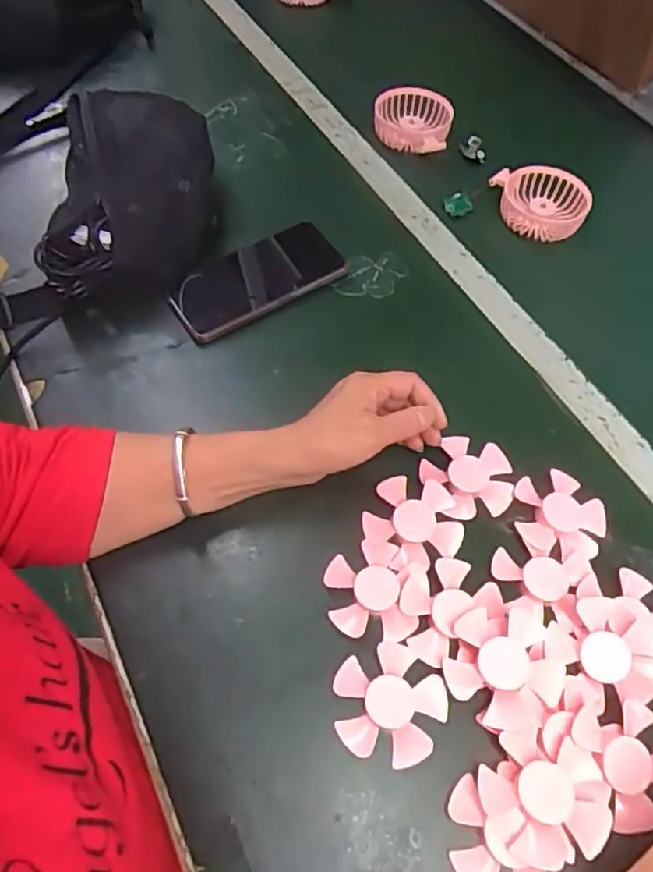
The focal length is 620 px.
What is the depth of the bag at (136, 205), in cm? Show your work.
Opposite edges: (124, 91), (124, 288)
Real size across the line of sight ≈ 18.9 cm
Size in the image = 288 − 91 = 197 px
Distance = focal length × real size / size in the image = 620 × 18.9 / 197 = 59.5 cm
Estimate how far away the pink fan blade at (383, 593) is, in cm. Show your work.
Opposite edges: (323, 583), (427, 583)
Real size across the line of sight ≈ 7.4 cm
Size in the image = 427 − 323 = 104 px
Distance = focal length × real size / size in the image = 620 × 7.4 / 104 = 44.1 cm
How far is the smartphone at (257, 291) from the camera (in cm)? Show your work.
Opposite edges: (178, 319), (330, 243)
Real size across the line of sight ≈ 16.0 cm
Size in the image = √((330 − 178)² + (319 − 243)²) = 170 px
Distance = focal length × real size / size in the image = 620 × 16.0 / 170 = 58.4 cm
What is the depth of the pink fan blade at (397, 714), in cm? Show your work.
Opposite edges: (394, 643), (394, 769)
Real size across the line of sight ≈ 8.1 cm
Size in the image = 769 − 643 = 126 px
Distance = focal length × real size / size in the image = 620 × 8.1 / 126 = 39.9 cm
